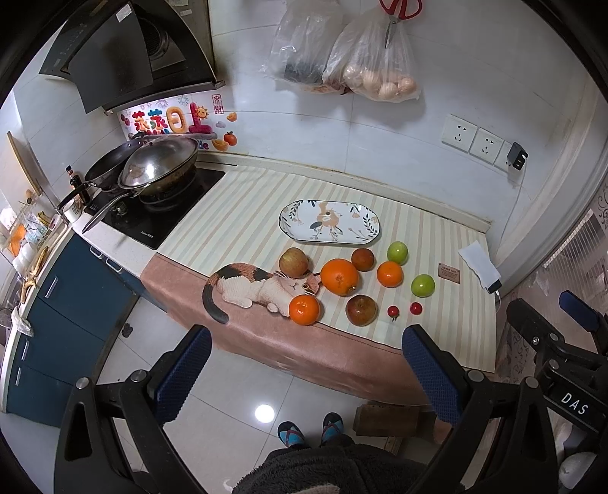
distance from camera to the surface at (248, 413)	984 mm
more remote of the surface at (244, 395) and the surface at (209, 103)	The surface at (244, 395)
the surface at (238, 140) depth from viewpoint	771 mm
